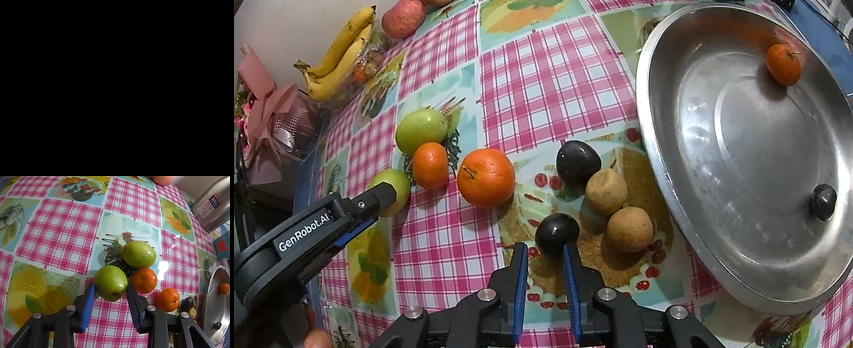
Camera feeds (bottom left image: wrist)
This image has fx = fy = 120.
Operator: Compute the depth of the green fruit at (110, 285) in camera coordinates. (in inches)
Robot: About 4.5in.
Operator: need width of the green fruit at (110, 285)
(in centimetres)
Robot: About 3.7cm.
